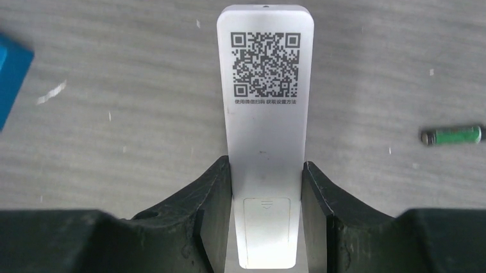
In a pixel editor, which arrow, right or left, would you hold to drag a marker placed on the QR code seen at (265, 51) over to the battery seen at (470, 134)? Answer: right
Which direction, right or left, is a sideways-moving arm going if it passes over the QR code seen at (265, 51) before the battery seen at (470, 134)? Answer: right
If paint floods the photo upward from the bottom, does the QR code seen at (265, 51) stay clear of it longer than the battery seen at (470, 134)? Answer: yes
